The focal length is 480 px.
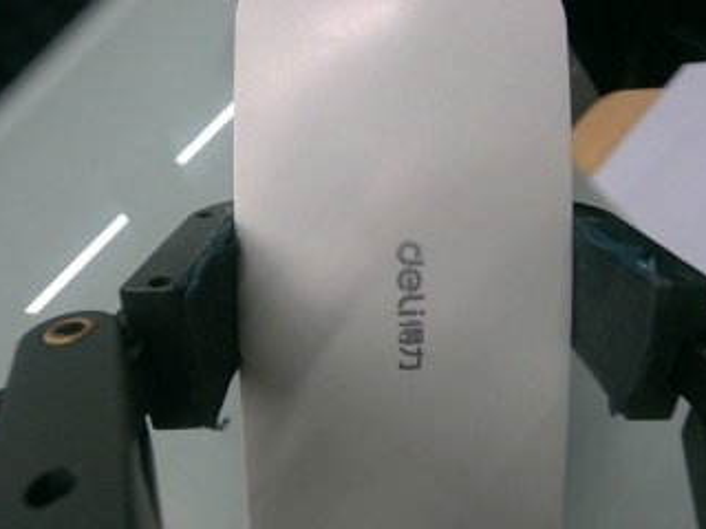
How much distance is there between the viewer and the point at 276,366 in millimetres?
99

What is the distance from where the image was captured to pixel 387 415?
0.099m

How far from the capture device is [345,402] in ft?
0.325

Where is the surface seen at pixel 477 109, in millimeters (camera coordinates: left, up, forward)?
(-25, 31, 96)

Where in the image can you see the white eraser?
(400, 221)

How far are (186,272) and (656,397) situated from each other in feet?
0.262

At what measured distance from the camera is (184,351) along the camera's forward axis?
0.077 metres

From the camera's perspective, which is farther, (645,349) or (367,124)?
(367,124)

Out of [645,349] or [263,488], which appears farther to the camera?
[263,488]

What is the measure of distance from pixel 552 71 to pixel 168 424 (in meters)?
0.098

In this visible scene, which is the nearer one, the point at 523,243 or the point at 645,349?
the point at 645,349

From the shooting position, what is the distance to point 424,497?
100 mm

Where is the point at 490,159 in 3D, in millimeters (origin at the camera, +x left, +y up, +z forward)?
(-28, 21, 95)

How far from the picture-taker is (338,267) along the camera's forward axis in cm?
9.7

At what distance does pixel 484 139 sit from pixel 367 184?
0.025 meters

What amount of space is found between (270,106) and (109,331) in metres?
0.052

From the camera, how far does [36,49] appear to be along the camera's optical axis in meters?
1.274

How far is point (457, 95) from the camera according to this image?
9.6 centimetres
